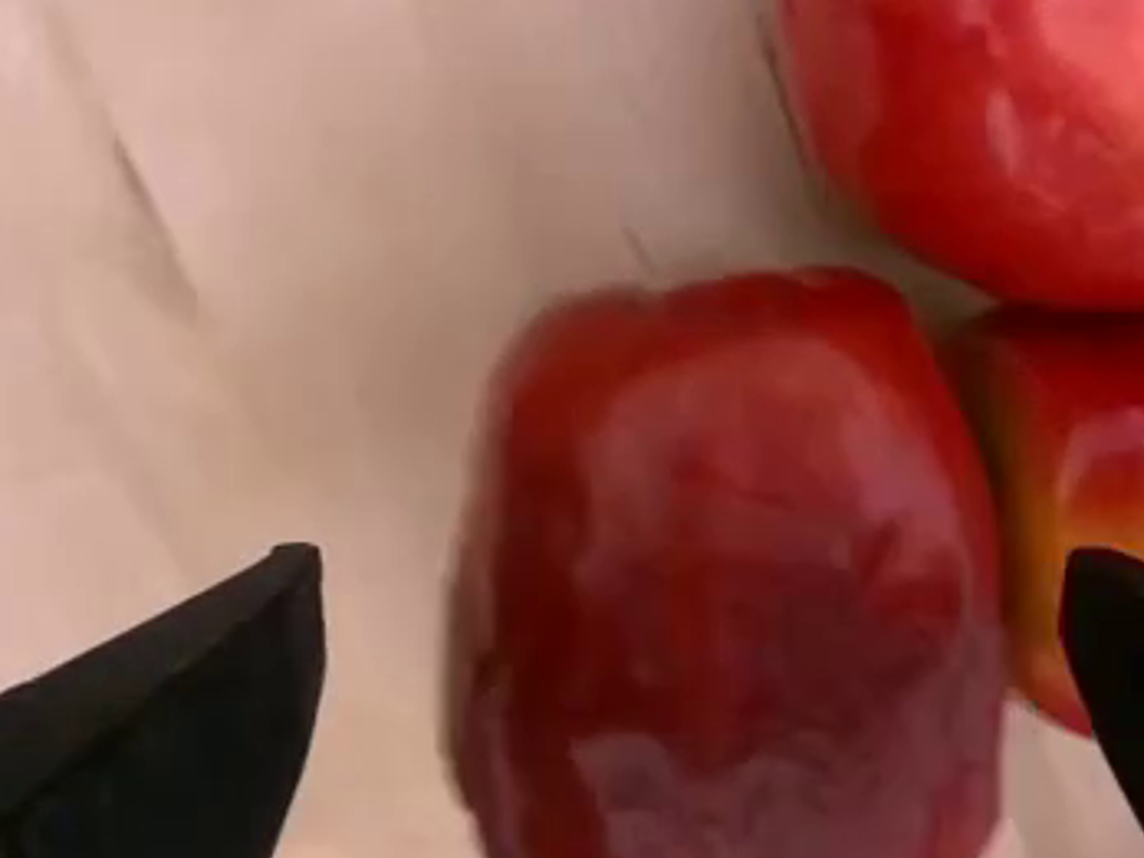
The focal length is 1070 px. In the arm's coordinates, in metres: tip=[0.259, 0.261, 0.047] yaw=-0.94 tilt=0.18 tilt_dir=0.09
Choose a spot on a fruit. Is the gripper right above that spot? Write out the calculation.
Fruit: pixel (731, 639)
Spot straight below the gripper: (715, 583)
Gap right in the picture ≈ 0.001 m
Gap up in the picture ≈ -0.004 m
Picture right, in the arm's axes = (cos(yaw), sin(yaw)) = (cos(-0.94), sin(-0.94)) = (0.590, -0.808)
Picture up, in the arm's axes = (-sin(yaw), cos(yaw)) = (0.808, 0.590)
Move = gap right × picture right + gap up × picture up = 0.001 × (0.590, -0.808) + (-0.004) × (0.808, 0.590) = (-0.003, -0.003) m
Goal = tip + move = (0.259, 0.261) + (-0.003, -0.003) = (0.256, 0.258) m
Distance to move = √((-0.003)² + (-0.003)²) = 0.004 m
Lined up (within 0.02 m)? 0.004 < 0.02, so yes
